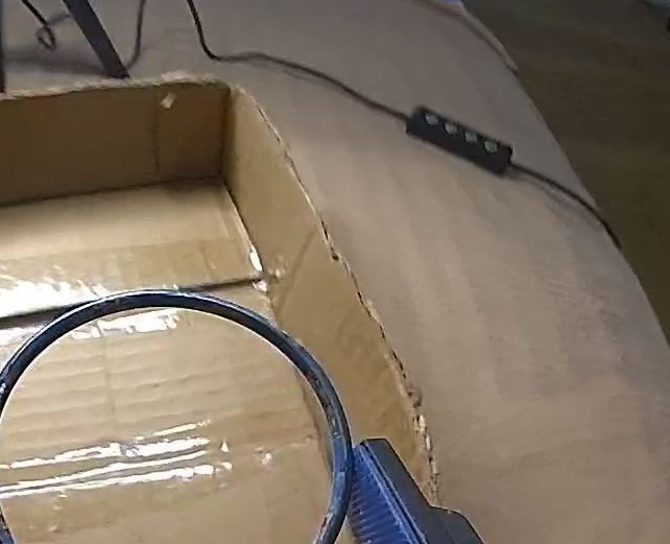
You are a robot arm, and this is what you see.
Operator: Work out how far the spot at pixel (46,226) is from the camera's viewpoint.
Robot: About 29.4cm
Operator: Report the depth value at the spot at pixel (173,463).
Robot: About 22.8cm
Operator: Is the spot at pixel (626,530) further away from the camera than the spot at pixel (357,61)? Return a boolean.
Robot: False
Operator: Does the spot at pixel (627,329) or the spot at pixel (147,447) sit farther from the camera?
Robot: The spot at pixel (627,329)
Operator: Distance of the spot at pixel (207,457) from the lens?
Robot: About 23.3cm
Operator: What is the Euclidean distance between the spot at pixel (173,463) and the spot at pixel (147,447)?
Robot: About 1.2cm
